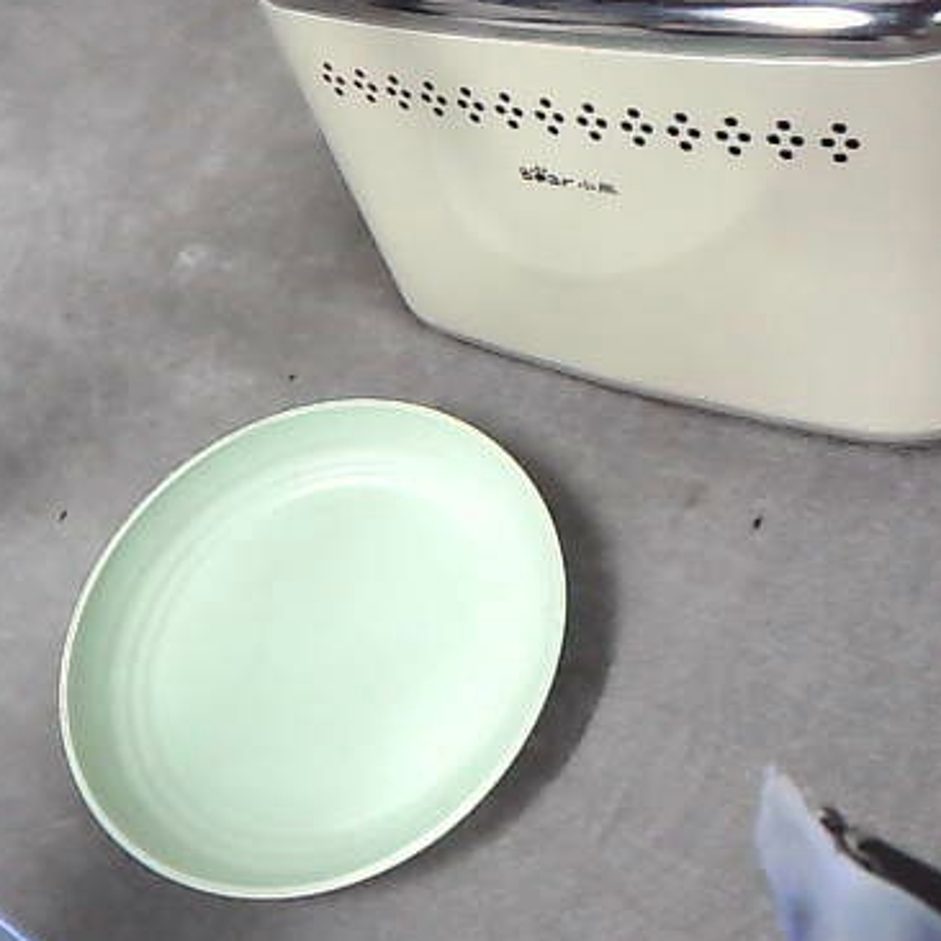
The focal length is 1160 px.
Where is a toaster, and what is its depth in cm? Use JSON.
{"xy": [821, 204], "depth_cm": 30.6}
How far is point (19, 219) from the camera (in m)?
0.64
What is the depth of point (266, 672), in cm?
44.3
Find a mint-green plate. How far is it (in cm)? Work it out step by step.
Location: (312, 651)
Edges: (120, 842), (507, 455)
Span in pixels = sqrt((507 - 120)^2 + (842 - 455)^2) = 547 px
True span ≈ 19.7 cm
Distance from the camera = focal length * true span / span in pixels = 1160 * 19.7 / 547 = 41.8 cm
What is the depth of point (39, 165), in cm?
65.7
